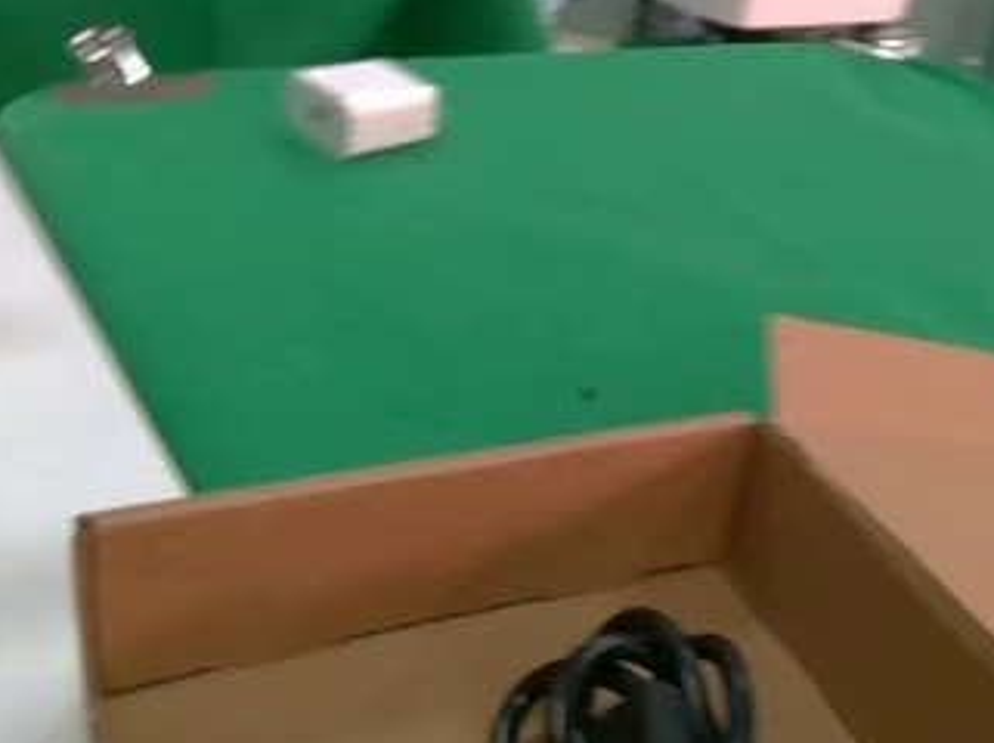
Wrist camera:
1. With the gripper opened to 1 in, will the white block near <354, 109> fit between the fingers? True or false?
false
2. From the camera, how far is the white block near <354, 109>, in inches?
Roughly 21.4 in from the viewpoint.
